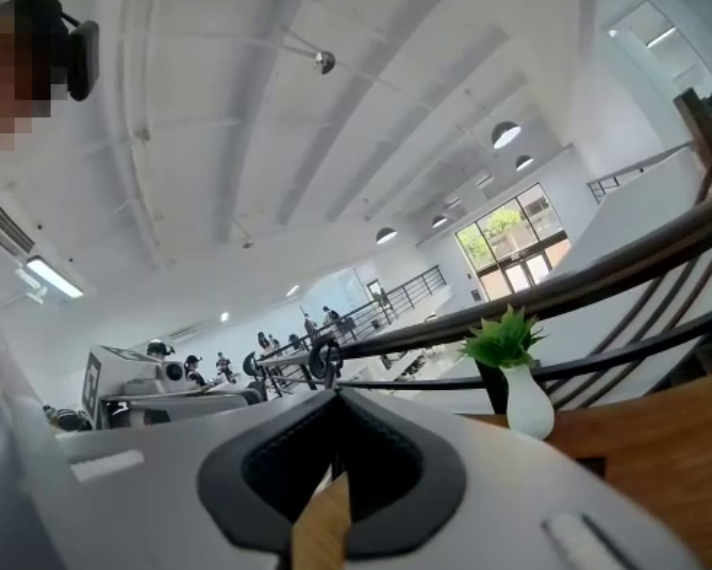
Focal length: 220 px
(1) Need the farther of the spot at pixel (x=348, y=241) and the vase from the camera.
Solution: The spot at pixel (x=348, y=241).
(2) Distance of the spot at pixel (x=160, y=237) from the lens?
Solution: 292 centimeters.
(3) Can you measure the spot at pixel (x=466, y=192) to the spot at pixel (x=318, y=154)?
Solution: 443 centimeters.
